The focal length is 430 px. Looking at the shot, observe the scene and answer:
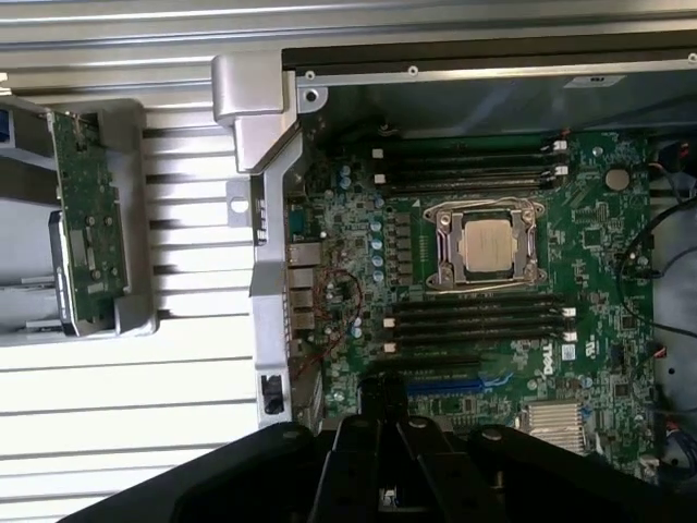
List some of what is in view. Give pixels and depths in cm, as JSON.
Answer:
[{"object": "slatted silver table", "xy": [185, 371], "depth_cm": 38.0}, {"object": "grey plastic holder", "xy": [136, 218], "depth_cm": 36.6}, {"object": "green motherboard", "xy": [588, 229], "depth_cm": 35.7}, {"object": "long green circuit board", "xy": [89, 218], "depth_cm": 31.3}, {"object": "square silver processor", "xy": [487, 240], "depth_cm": 35.2}, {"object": "open grey metal computer case", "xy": [256, 120], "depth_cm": 21.0}]

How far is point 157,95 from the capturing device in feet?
1.21

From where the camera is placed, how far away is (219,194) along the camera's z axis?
1.222 ft

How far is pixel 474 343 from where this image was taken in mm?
362

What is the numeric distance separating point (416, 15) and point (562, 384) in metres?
0.34

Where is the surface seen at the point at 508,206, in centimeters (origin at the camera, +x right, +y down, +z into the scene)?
(13.3, -5.0, 35.4)

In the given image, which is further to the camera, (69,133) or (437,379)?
(437,379)

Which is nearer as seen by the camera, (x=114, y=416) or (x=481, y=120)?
(x=481, y=120)

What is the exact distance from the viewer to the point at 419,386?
1.184ft

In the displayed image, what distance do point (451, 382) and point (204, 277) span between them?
0.23 m

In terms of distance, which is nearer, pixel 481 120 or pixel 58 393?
pixel 481 120

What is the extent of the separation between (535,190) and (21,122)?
0.42m

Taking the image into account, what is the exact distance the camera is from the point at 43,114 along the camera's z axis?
291mm

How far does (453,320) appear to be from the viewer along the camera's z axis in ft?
1.18

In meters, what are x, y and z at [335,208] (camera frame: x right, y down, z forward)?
(-0.010, -0.048, 0.358)

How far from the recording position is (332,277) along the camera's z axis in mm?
359

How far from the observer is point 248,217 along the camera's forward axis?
22.5 cm

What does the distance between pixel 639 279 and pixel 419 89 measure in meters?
0.27
